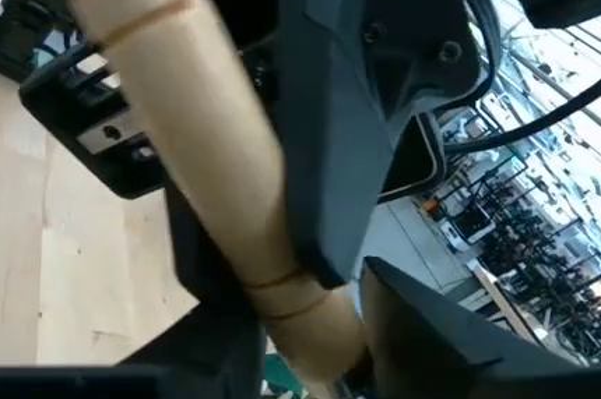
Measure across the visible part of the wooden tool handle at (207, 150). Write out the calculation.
Physical span ≈ 1.9 cm
Edges: (169, 173), (266, 117)
Span in pixels = sqrt((266 - 169)^2 + (173 - 117)^2) = 112 px
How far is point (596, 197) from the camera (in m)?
4.03
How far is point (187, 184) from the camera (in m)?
0.08
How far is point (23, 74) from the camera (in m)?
0.53
